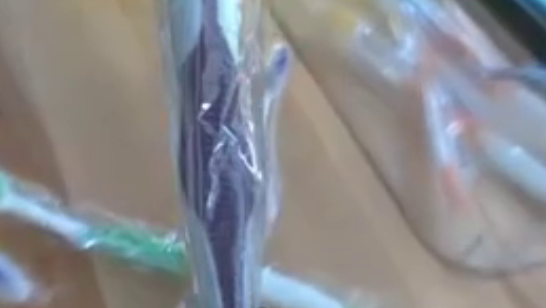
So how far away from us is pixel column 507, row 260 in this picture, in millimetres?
I'd say 334 millimetres.
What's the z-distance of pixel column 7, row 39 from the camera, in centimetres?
About 34.3 centimetres.
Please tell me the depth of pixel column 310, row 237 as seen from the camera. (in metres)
Roughly 0.310 metres.
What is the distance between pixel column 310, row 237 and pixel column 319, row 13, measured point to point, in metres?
I'd say 0.158 metres.
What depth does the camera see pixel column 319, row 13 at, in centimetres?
Around 41.4 centimetres.
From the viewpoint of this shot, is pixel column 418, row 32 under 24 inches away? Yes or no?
yes
